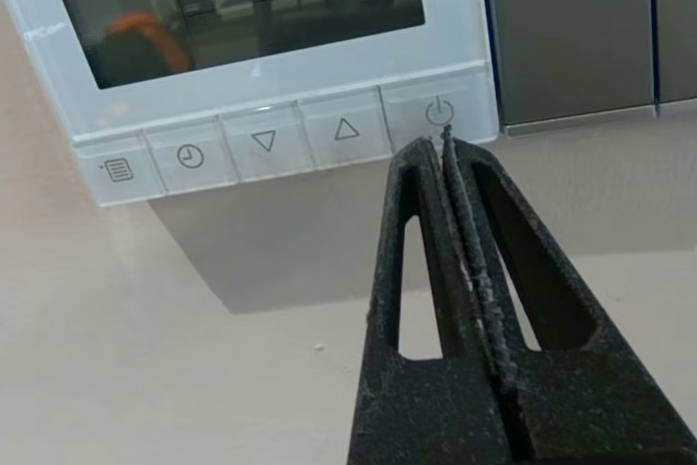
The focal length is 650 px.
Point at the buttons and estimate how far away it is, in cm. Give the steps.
Pixel: (287, 139)
Opposite edges: (230, 150), (305, 136)
Apparent size = √((305 - 230)² + (150 - 136)²) = 76 px
Actual size ≈ 1.5 cm
Distance from the camera = focal length × actual size / apparent size = 650 × 1.5 / 76 = 12.8 cm
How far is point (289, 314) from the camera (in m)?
0.17
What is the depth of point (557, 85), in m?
0.12
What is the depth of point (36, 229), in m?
0.16
